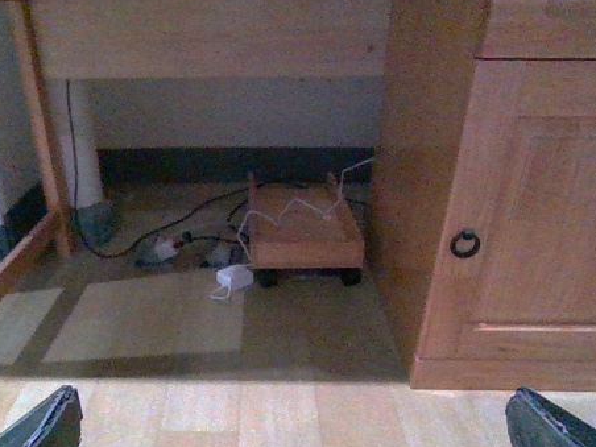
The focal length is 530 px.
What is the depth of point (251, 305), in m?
1.114
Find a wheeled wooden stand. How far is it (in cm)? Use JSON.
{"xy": [309, 240], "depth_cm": 119.1}
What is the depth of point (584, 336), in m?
0.840
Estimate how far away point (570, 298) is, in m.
0.812
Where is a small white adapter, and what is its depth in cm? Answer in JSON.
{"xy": [234, 277], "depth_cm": 118.0}
